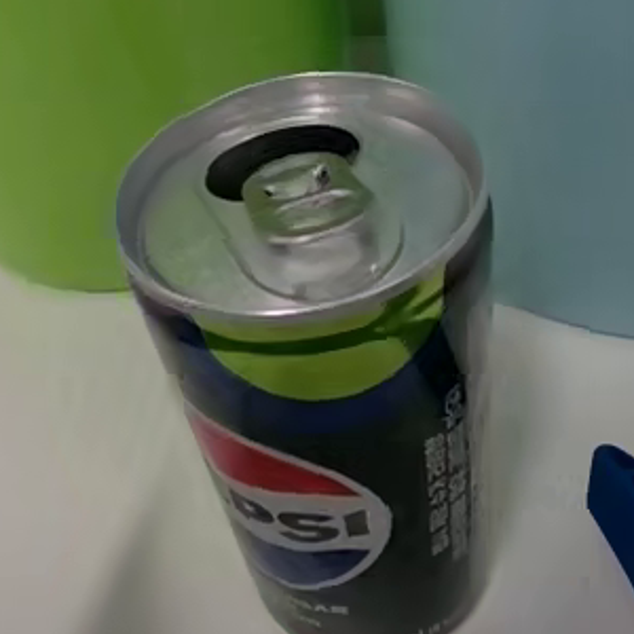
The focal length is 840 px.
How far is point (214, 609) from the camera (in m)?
0.18
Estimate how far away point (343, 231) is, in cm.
10.5
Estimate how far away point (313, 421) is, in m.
0.11
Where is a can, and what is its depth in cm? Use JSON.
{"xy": [322, 296], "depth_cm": 9.8}
